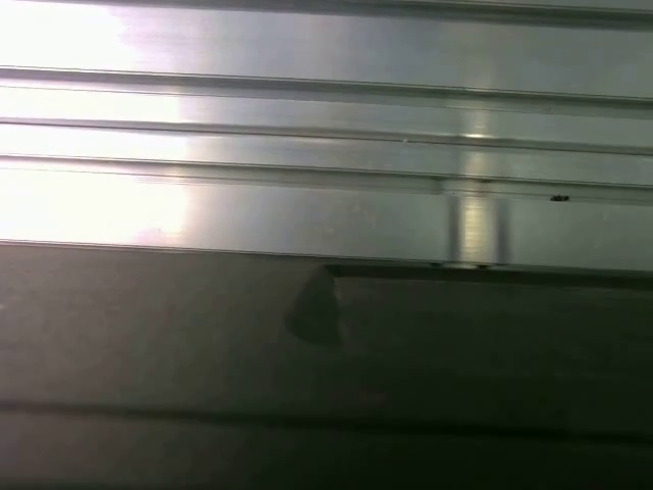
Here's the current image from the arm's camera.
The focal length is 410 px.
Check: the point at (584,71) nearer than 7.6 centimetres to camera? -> no
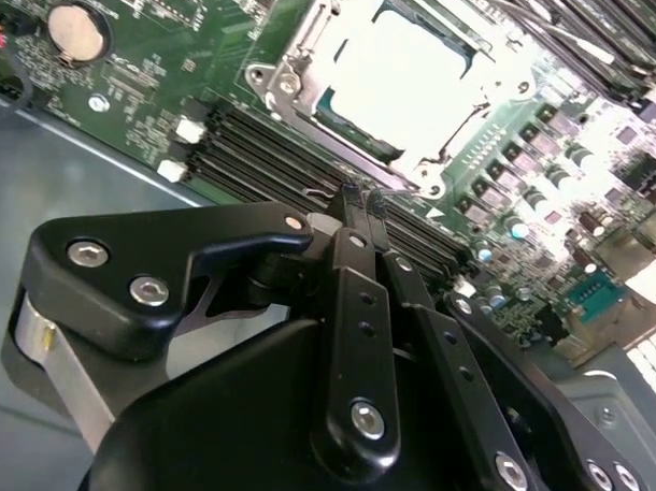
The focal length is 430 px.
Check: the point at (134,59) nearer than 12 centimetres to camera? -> no
